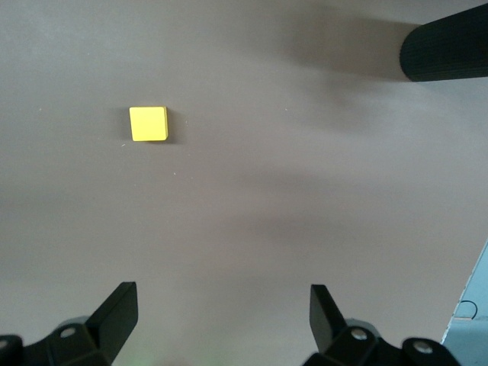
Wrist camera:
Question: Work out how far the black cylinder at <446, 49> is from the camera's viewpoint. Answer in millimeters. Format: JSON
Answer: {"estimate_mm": 412}

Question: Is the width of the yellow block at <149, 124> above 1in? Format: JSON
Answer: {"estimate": true}

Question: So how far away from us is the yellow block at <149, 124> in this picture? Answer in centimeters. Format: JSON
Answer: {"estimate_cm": 43.7}

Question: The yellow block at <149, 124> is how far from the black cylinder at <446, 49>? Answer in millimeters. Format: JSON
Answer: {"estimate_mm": 439}

